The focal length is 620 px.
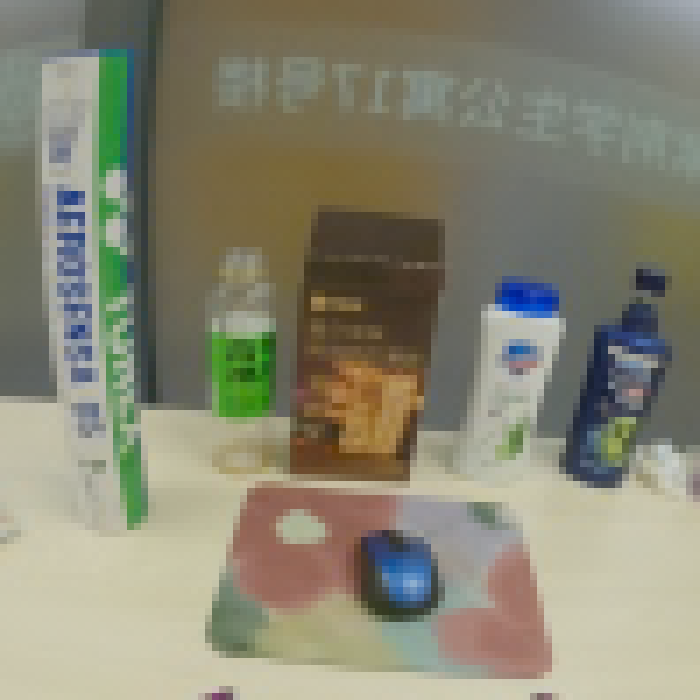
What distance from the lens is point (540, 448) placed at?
68.2cm

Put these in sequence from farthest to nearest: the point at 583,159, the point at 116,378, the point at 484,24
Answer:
the point at 583,159 > the point at 484,24 > the point at 116,378

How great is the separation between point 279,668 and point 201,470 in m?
0.254

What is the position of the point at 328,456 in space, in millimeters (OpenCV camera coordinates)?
(-20, 99, 583)

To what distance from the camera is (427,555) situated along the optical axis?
454mm

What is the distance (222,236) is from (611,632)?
59.3 centimetres

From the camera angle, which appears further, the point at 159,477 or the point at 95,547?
the point at 159,477

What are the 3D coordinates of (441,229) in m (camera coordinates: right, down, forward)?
(0.074, -0.101, 0.503)

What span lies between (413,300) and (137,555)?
31.4 cm

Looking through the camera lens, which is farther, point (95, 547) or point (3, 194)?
point (3, 194)

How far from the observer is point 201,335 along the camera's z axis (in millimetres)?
778

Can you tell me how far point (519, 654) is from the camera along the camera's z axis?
40.1 centimetres

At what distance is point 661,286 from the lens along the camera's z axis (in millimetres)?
541

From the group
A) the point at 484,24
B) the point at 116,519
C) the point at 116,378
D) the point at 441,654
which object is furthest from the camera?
the point at 484,24

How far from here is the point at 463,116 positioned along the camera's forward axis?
66.3 cm

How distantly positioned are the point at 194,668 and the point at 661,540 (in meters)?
0.453

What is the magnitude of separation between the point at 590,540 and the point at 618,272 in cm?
35.8

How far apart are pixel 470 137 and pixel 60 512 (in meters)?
0.579

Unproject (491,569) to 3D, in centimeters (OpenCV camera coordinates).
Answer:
(11.9, 18.1, 48.7)

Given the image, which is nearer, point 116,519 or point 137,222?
point 116,519

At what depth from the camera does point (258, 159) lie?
2.262 ft

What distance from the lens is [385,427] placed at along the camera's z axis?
1.872ft

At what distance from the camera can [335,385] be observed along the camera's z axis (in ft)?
1.816
